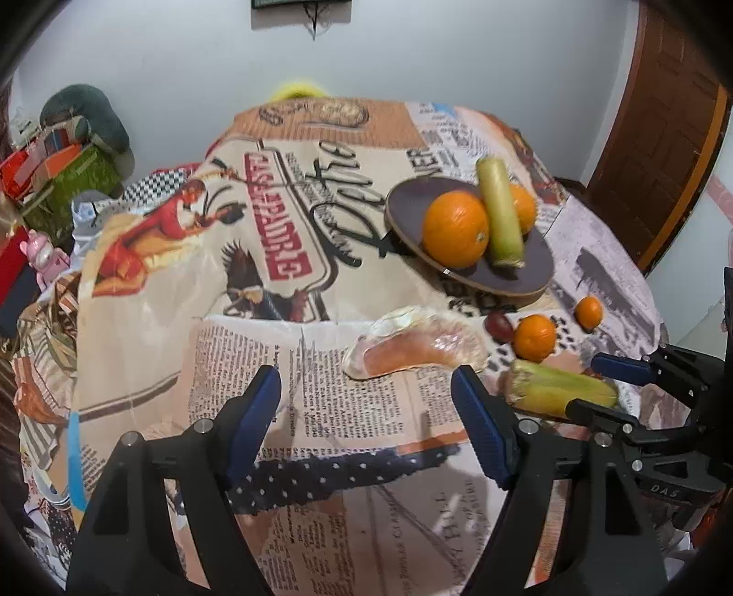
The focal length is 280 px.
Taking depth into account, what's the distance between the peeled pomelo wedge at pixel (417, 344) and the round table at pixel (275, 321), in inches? 4.2 in
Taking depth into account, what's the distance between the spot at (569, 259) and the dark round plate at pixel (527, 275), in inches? 4.0 in
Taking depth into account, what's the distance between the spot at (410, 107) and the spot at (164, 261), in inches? 22.5 in
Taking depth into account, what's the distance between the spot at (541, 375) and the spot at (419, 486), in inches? 4.2 in
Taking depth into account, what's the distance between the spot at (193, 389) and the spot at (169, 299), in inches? 3.3 in
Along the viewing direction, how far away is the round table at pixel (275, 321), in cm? 20.5 cm
